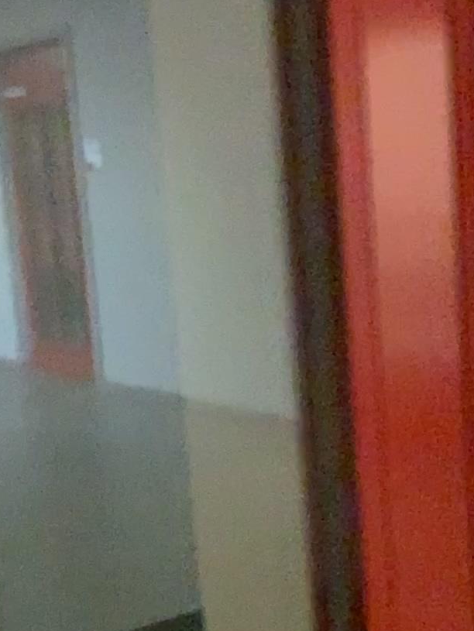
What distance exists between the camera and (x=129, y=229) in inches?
147

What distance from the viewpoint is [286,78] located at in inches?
30.5

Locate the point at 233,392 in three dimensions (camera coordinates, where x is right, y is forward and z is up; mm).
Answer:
(-4, 1357, -84)

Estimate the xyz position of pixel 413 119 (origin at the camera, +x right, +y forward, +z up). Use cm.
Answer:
(11, 76, 12)

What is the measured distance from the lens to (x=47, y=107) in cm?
355

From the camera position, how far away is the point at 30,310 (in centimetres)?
356

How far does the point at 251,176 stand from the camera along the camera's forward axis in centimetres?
131

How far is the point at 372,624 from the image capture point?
79 cm

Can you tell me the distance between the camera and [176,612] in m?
3.90

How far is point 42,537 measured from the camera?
3635 mm

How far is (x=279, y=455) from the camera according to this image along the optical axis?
4.31ft

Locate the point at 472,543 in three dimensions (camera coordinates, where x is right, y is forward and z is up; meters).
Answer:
(0.15, 0.80, -0.15)
